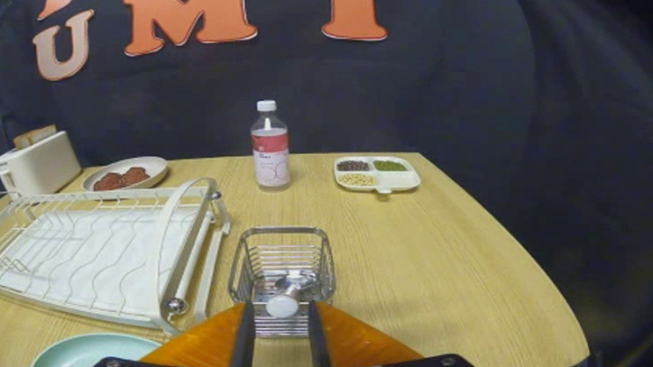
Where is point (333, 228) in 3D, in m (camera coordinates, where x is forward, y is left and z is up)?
(0.411, -0.010, -0.072)

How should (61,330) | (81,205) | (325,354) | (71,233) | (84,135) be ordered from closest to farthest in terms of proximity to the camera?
(325,354)
(61,330)
(71,233)
(81,205)
(84,135)

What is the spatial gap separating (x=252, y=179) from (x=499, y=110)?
67.5 centimetres

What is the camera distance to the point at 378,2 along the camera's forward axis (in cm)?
55.4

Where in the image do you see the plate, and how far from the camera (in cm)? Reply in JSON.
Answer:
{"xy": [74, 362], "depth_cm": 14.6}

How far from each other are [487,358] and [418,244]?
200 mm

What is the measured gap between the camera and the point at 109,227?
366 millimetres

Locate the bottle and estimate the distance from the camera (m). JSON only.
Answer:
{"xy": [271, 154], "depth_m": 0.465}

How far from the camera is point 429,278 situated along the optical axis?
12.80 inches

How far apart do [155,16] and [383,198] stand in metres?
0.676

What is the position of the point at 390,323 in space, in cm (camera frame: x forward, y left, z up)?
(26.7, -7.2, -16.0)

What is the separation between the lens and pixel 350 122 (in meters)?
0.685

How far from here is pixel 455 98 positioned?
0.680 m

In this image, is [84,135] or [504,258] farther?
[84,135]

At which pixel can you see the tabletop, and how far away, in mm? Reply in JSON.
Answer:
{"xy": [455, 277], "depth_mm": 325}

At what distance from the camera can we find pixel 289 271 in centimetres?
30.9

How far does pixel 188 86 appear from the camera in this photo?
1.976 ft

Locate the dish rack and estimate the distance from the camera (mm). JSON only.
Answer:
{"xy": [84, 249], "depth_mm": 313}

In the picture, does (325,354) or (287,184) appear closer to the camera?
(325,354)

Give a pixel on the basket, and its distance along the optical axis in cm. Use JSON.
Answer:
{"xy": [283, 268], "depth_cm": 31.3}

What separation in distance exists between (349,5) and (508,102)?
0.496 meters

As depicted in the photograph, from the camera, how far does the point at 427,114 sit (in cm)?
69.4
